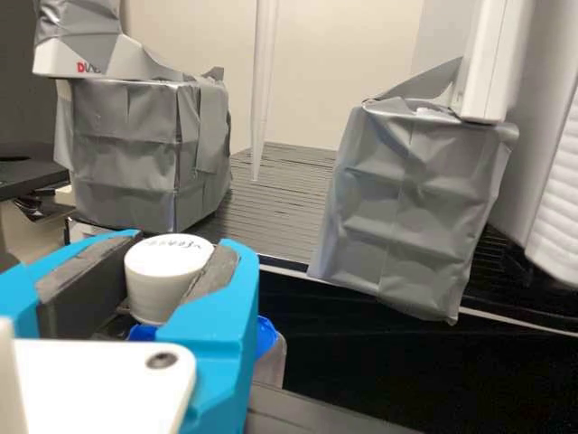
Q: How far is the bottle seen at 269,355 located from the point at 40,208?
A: 26.5 cm
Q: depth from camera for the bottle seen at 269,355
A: 22.6 cm
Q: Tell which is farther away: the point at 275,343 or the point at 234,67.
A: the point at 234,67
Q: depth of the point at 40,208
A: 35.8 cm
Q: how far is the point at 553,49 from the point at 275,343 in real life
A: 22.8 cm
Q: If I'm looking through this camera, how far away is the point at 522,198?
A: 23.5 cm
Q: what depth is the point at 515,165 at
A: 24.7 cm
